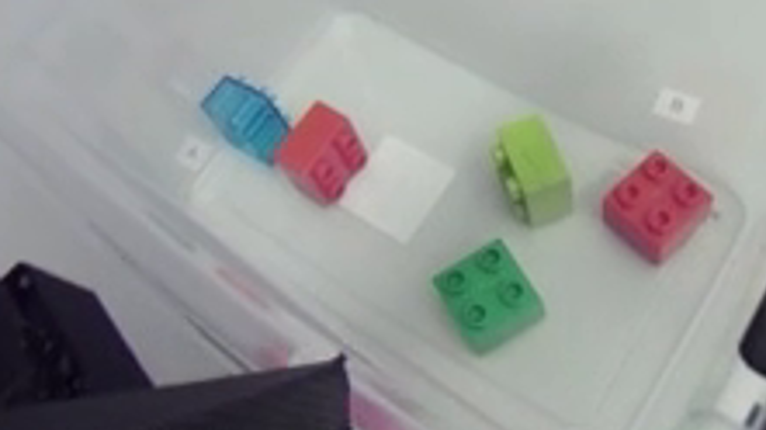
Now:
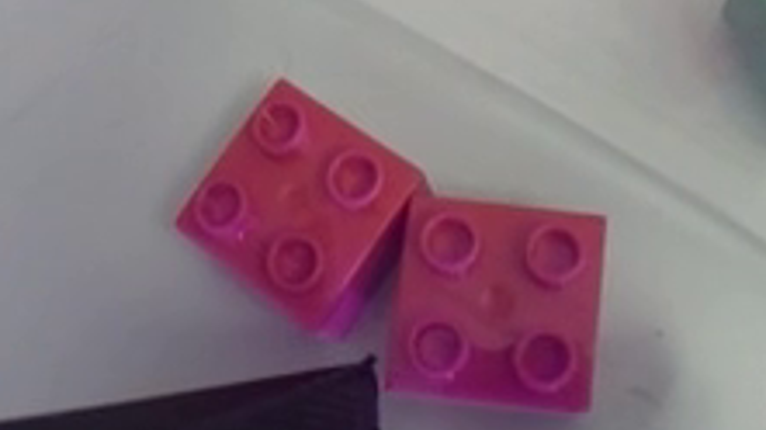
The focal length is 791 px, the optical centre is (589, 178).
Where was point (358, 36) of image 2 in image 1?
[289, 303]
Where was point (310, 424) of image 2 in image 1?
on the gripper
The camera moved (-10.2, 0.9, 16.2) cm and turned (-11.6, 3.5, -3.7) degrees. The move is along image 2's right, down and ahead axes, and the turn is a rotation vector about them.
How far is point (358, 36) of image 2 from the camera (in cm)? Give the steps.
In image 1: (289, 303)
Lens distortion: too large to triangulate
Depth by eye ~ 15.1 cm
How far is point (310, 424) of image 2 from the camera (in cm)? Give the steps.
In image 1: it moves with the camera, so can't triangulate
Depth by eye ~ 8.4 cm
